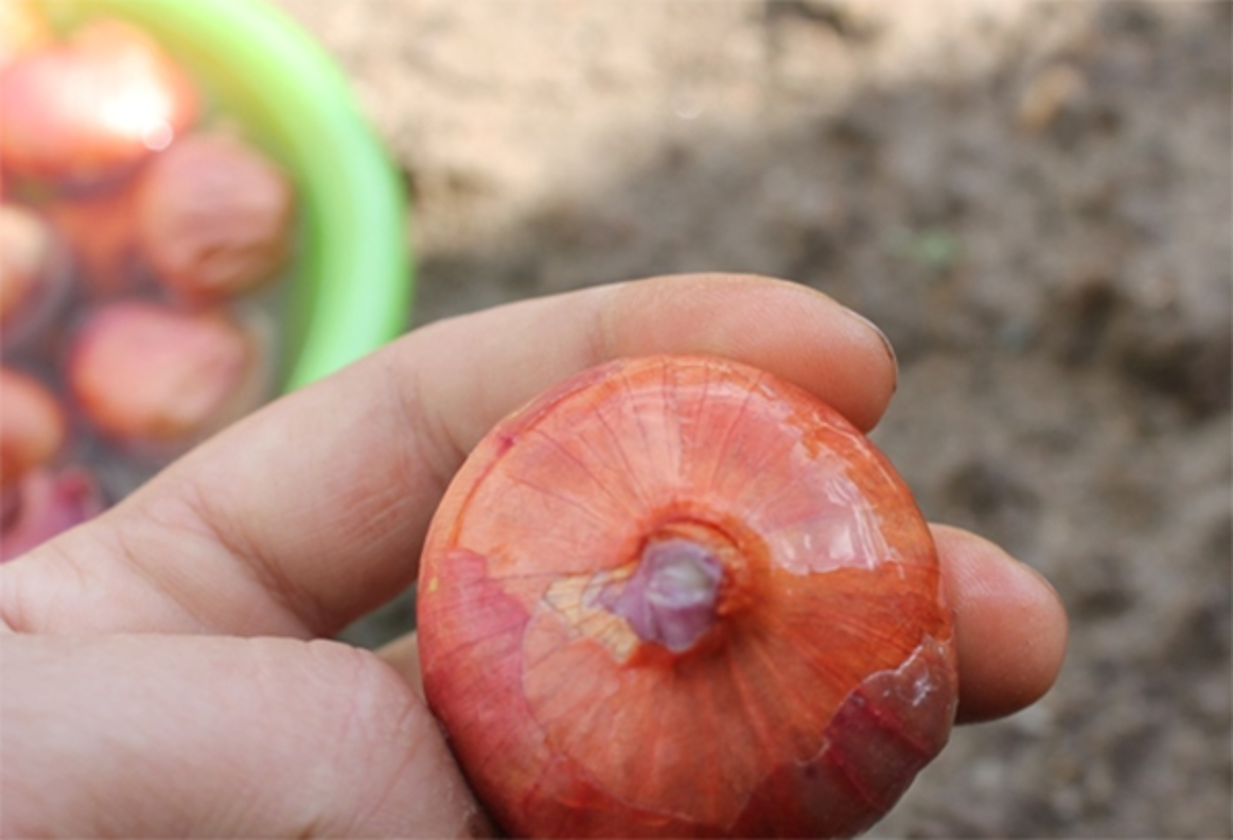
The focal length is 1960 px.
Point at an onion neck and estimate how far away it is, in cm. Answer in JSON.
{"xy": [670, 592], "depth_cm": 20.1}
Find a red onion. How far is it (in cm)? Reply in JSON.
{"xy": [163, 374], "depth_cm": 35.5}
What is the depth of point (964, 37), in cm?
40.1
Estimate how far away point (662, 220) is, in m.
0.389
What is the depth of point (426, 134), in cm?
39.7
